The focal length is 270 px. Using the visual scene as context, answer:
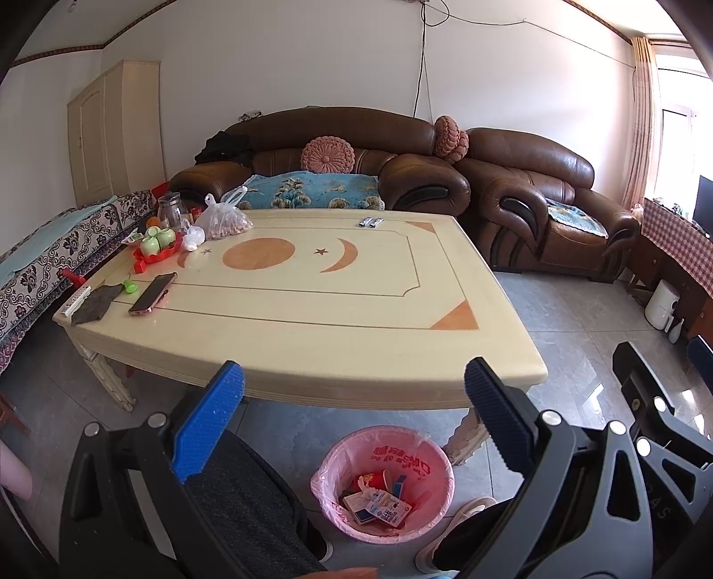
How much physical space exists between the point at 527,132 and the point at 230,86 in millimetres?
2624

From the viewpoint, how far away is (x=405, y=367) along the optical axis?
0.41 metres

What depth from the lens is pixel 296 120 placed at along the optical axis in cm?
172.3

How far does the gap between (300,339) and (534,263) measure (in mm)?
1649

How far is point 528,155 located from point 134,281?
96.87 inches

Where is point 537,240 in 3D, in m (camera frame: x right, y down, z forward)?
(1.126, -0.287, 1.423)

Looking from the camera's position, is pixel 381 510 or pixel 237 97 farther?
pixel 237 97

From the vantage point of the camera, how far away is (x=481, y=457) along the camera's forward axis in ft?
2.16

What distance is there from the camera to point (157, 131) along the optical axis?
75.67 inches

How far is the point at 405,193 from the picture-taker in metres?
1.36

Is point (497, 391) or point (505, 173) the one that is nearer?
point (497, 391)

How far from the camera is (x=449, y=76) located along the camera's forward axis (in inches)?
63.68

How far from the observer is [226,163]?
1615mm

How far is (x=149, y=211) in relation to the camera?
64.43 inches

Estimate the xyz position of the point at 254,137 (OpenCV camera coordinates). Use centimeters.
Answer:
(-77.9, -114.2, 177.0)

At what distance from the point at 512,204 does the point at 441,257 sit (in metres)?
0.96

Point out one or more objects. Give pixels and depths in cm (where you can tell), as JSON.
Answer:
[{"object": "pink-lined trash bin", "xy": [384, 483], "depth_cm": 53.9}, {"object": "plastic bag", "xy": [223, 221], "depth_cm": 81.2}, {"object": "cream table", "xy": [312, 321], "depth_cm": 50.2}, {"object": "phone", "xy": [153, 293], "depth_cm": 52.6}, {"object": "dark cloth", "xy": [96, 303]}]

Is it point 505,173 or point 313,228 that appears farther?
point 505,173
